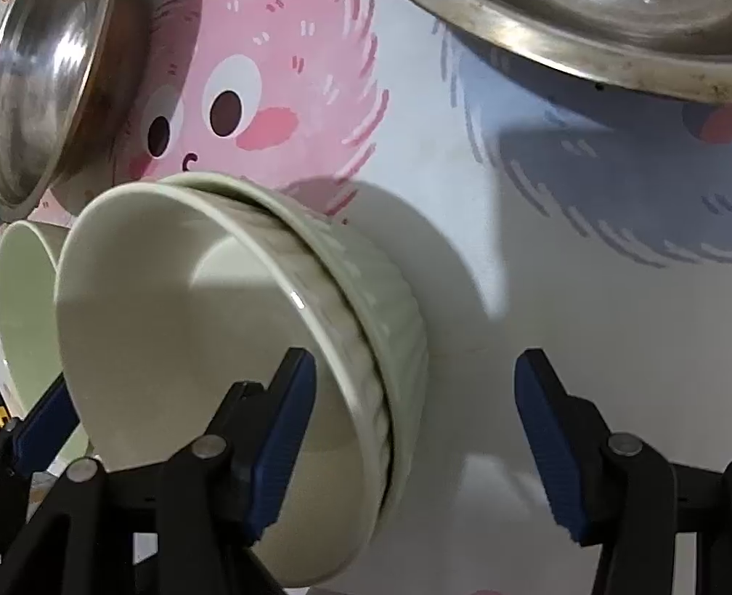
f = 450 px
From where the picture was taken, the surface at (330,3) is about 5.5 inches away.
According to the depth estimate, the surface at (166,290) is 6.0 inches from the camera.
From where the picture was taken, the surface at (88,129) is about 6.4 inches away.
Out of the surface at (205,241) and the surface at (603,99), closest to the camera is the surface at (603,99).
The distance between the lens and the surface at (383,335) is 3.8 inches.
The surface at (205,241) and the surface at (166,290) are 1.0 inches apart.
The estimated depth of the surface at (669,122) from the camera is 4.0 inches.
